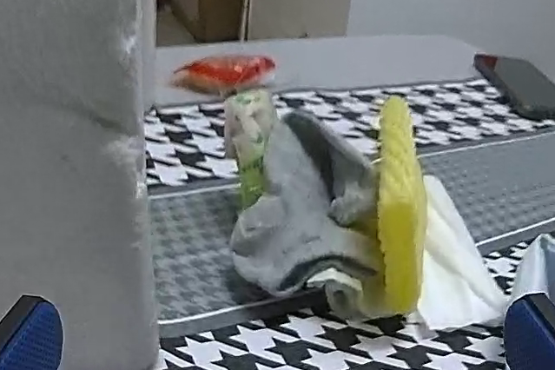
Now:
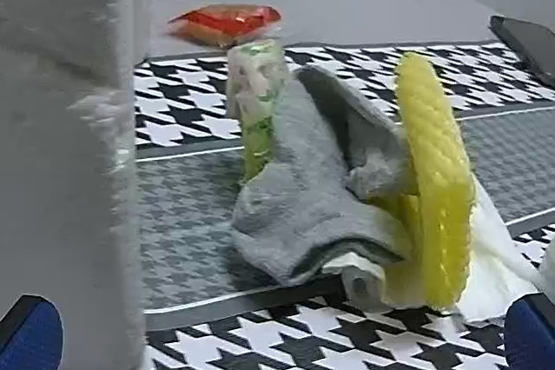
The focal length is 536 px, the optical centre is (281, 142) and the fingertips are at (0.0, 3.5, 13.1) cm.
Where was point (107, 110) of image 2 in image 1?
[128, 152]
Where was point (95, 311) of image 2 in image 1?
[118, 319]
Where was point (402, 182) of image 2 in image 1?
[374, 208]
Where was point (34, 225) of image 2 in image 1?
[72, 243]
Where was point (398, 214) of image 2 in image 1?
[373, 235]
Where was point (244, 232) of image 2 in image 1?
[241, 254]
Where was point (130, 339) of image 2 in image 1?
[147, 342]
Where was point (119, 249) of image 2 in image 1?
[139, 264]
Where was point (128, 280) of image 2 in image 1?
[145, 292]
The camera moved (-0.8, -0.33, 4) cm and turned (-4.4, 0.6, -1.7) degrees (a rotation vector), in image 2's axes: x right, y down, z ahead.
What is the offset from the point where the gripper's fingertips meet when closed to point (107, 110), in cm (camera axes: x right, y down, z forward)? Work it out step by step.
Match in image 1: (128, 152)
Lens distortion: too large to triangulate
Depth ≈ 11.6 cm
Right of the camera = (x − centre x) × depth ÷ focal length = (107 − 281) × 11.6 ÷ 536 = -3.8 cm
Down from the camera = (y − centre y) × depth ÷ focal length = (110 − 142) × 11.6 ÷ 536 = -0.7 cm
Offset = (right, down, depth) − fingertips = (-3.8, -0.7, 11.6) − (0.0, 3.5, 13.1) = (-3.8, -4.2, -1.5) cm
Is that point where the fingertips would close? no
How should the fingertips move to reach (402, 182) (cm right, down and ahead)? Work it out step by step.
Match in image 1: (374, 208)
Lens distortion: small
Without the rotation = (374, 208) rotated by (4.4, -0.6, 1.7) degrees = (366, 169)
Parallax in x = 366 − 402 = -36 px
Pixels from centre = 366 − 281 = 85 px
Depth = (focal length × move right − pixels from centre × move ahead) ÷ parallax = (536 × (-0.8) − 85 × 4) ÷ (-36) = (-428.8 − 340) ÷ (-36) = -768.8 ÷ (-36) = 21.4 cm
Right of the camera = (x − centre x) × depth ÷ focal length = (402 − 281) × 21.4 ÷ 536 = 4.8 cm
Down from the camera = (y − centre y) × depth ÷ focal length = (182 − 142) × 21.4 ÷ 536 = 1.6 cm
Offset = (right, down, depth) − fingertips = (4.8, 1.6, 21.4) − (0.0, 3.5, 13.1) = (4.8, -1.9, 8.3) cm
Is that point where the fingertips would close? no
